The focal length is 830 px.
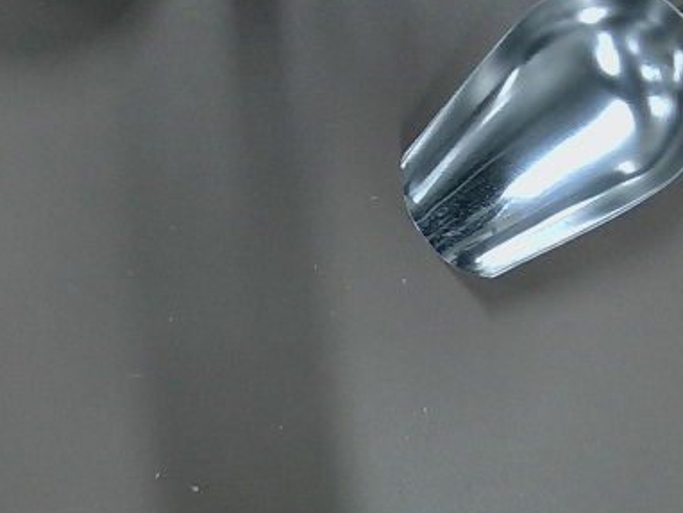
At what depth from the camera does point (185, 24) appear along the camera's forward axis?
1.378 ft

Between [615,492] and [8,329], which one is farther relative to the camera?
[8,329]

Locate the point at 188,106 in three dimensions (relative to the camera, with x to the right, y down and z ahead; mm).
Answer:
(-74, -73, 418)

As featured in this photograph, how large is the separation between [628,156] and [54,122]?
0.276 metres

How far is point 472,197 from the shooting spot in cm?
37.7

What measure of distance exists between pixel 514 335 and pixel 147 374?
0.180m

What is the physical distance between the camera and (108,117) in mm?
423

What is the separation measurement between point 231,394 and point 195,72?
0.158m

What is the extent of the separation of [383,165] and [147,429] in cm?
17.3

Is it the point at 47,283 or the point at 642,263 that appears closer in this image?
the point at 642,263

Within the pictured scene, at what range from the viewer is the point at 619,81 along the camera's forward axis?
1.193 feet

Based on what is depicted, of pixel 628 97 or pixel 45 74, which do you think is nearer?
pixel 628 97

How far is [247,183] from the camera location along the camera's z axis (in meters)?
0.412

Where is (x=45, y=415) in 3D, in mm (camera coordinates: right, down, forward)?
(-144, 78, 420)

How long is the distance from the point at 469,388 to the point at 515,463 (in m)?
0.043

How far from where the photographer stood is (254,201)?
0.411 metres

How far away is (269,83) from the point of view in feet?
1.355

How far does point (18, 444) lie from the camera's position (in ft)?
1.381

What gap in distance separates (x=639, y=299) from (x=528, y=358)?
6.0 centimetres

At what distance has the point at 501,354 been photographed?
0.392 meters

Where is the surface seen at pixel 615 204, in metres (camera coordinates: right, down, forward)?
(0.121, -0.023, 0.357)
